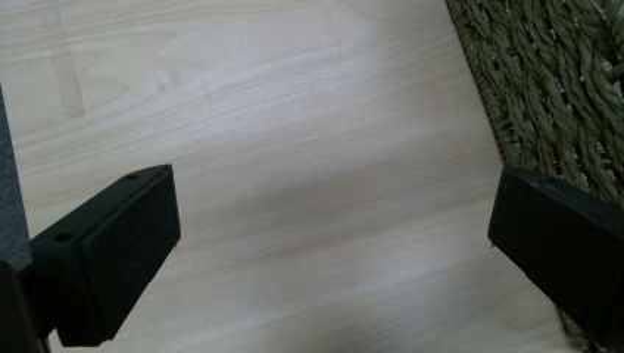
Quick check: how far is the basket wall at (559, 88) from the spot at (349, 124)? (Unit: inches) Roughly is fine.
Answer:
It's about 4 inches.
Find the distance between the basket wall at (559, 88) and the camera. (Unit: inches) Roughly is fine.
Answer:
5 inches or so.
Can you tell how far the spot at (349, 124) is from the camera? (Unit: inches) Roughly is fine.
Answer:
Estimated at 7 inches.
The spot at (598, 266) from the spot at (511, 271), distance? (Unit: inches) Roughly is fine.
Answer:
Estimated: 5 inches.
